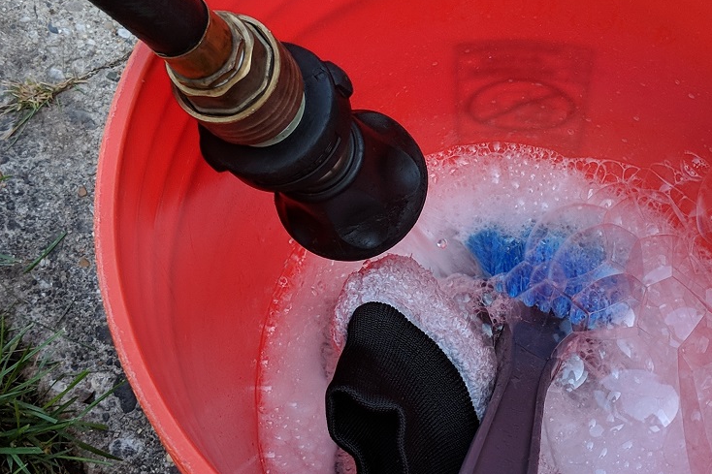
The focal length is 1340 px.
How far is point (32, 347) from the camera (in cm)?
65.1
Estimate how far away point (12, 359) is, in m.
0.645
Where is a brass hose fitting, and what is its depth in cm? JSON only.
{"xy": [240, 82], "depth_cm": 40.6}
